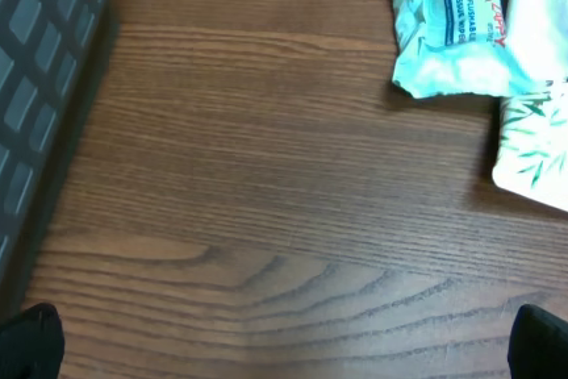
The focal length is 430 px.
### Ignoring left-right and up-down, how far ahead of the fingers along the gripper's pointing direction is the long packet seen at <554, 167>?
13.4 cm

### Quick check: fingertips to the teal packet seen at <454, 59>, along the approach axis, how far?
18.4 cm

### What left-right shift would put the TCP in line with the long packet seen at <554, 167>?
Right 14.6 cm

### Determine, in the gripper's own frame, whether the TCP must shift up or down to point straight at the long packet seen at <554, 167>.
Down

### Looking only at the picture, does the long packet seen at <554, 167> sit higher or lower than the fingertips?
Higher

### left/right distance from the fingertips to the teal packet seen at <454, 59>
Right 10.2 cm

